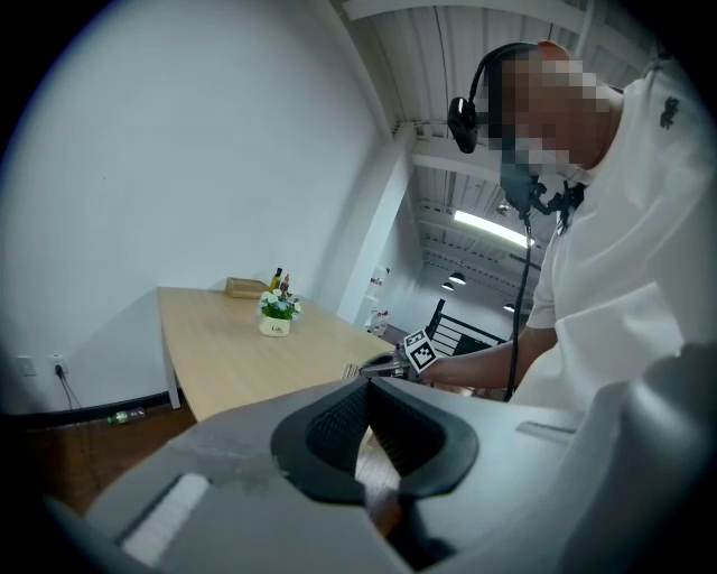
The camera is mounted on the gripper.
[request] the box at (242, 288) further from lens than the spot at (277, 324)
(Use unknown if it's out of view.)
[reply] Yes
